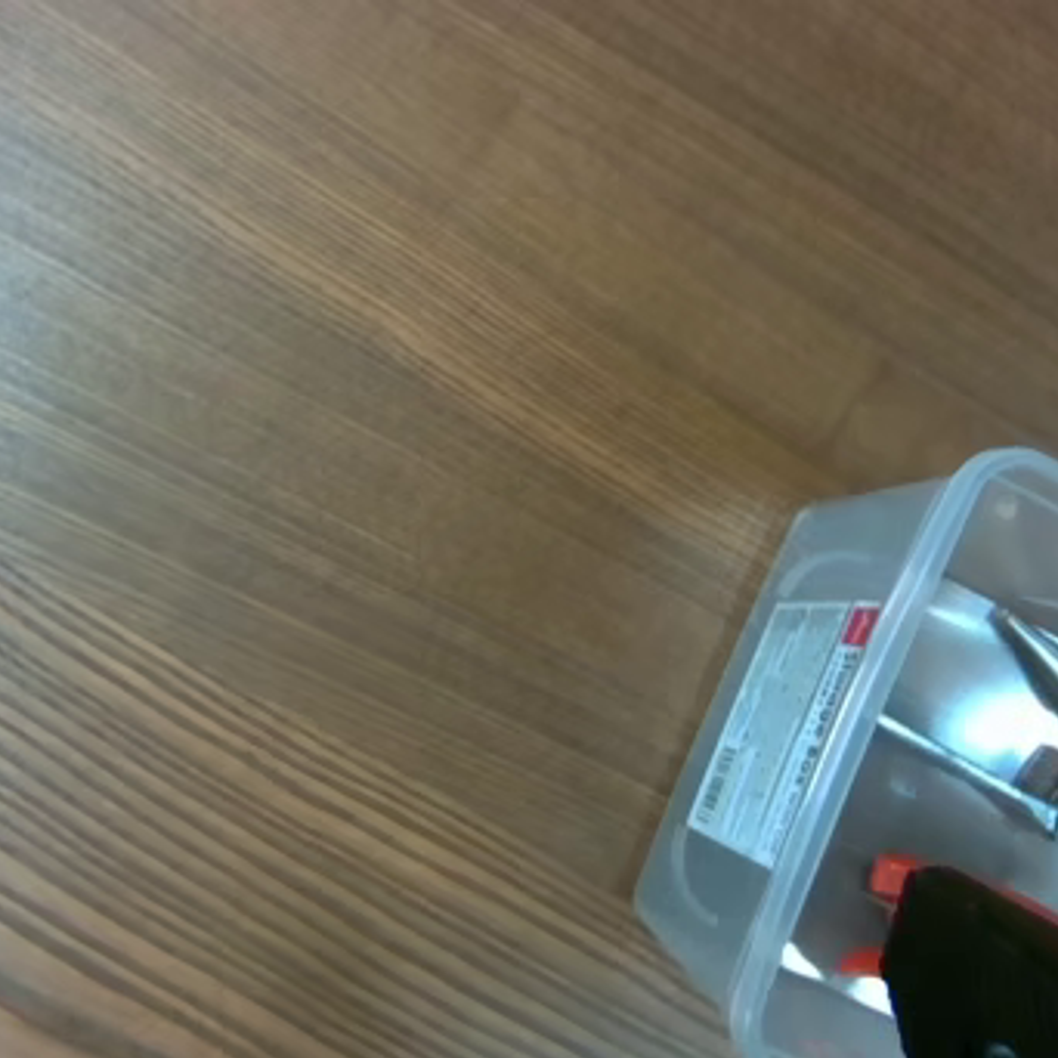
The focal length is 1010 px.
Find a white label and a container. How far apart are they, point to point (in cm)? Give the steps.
White label: pixel (796, 685), depth ≈ 30.1 cm
Container: pixel (808, 793), depth ≈ 26.3 cm
Gap in the image plane ≈ 2.6 cm
Depth gap = 30.1 - 26.3 = 3.8 cm
Distance = sqrt(gap in the image plane^2 + depth gap^2) = sqrt(2.6^2 + 3.8^2) = 4.6 cm
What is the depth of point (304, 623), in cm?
32.9
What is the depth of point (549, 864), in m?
0.35
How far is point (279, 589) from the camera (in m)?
0.33
